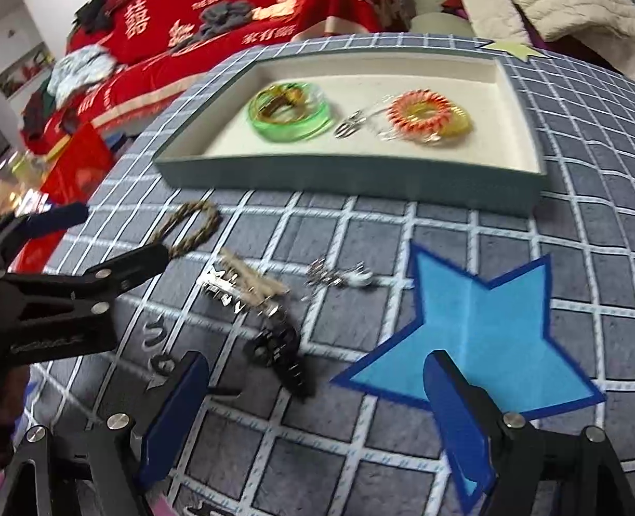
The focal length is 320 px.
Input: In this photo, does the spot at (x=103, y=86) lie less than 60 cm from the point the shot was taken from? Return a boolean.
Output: false
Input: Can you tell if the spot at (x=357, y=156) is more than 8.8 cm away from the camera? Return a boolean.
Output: true
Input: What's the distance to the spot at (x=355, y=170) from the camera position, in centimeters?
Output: approximately 18.7 cm
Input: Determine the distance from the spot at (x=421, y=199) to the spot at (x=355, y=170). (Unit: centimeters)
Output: approximately 4.4 cm
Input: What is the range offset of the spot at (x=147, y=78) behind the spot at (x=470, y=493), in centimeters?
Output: approximately 106.7 cm
